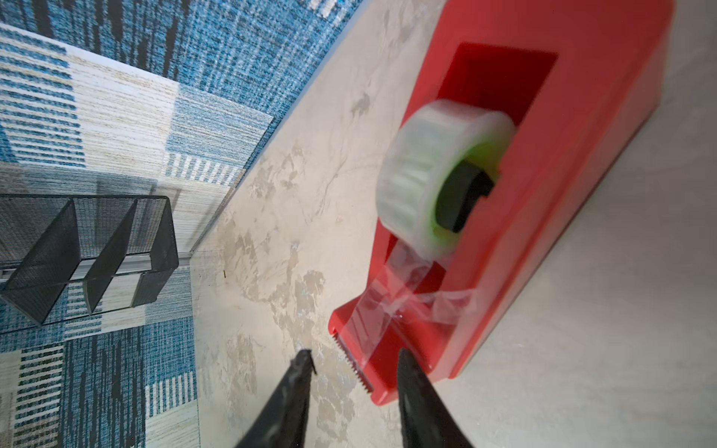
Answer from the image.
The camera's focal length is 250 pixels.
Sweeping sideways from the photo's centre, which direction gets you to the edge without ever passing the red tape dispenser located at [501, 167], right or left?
left
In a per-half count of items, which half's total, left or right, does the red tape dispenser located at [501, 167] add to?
right
